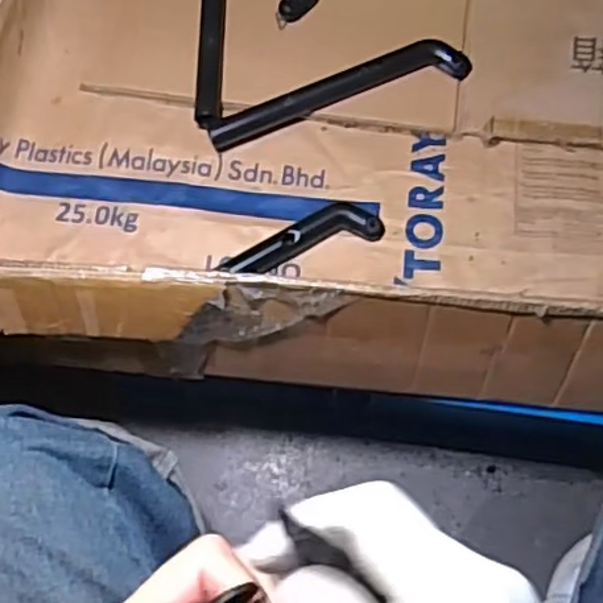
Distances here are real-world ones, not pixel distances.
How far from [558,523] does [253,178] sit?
464 mm

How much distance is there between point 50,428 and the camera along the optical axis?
0.459 m

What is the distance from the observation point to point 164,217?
697mm

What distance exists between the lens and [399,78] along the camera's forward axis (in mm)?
725

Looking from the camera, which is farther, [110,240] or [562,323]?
[110,240]

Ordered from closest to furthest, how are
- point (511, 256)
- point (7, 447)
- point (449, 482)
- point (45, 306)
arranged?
1. point (7, 447)
2. point (45, 306)
3. point (511, 256)
4. point (449, 482)

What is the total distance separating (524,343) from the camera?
578 millimetres

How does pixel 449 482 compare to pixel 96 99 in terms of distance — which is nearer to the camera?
pixel 96 99

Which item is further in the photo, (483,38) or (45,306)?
(483,38)

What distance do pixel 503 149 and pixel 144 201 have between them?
0.325 meters

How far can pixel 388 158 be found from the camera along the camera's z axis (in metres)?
0.716

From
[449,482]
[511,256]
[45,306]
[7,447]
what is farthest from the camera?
[449,482]

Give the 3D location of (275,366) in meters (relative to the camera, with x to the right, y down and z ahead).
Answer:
(-0.021, 0.050, 0.629)

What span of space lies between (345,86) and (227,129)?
0.374ft

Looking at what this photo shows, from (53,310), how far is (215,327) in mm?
116

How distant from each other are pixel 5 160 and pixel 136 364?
0.759ft

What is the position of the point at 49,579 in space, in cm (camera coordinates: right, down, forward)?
(-13.1, 14.3, 42.0)

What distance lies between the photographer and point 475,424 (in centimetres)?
86.8

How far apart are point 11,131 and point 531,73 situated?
0.481 metres

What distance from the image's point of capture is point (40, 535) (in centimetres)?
42.5

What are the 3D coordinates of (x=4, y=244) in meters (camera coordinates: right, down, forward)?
(-0.260, -0.050, 0.685)

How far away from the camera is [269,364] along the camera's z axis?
627mm

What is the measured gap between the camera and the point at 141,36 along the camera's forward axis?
0.751 m
